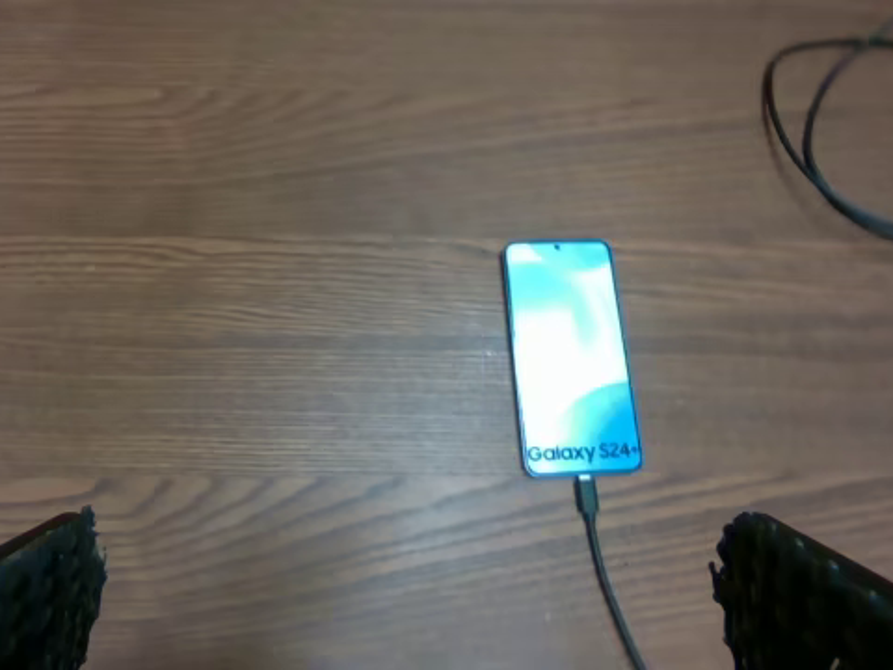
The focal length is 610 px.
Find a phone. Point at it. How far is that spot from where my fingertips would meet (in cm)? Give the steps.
Where the fingertips would meet: at (388, 550), depth ≈ 9.5 cm
Phone: at (575, 408), depth ≈ 38.6 cm
Forward = object depth - fingertip depth = 38.6 - 9.5 = 29.1 cm
Right of the fingertips ≈ 11.7 cm
Down from the fingertips ≈ 1.2 cm
Straight-line distance = √(forward² + right² + down²) = √(29.1² + 11.7² + 1.2²) = 31.4 cm
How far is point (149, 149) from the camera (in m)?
0.432
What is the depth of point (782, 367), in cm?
40.8
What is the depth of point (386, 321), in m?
0.403
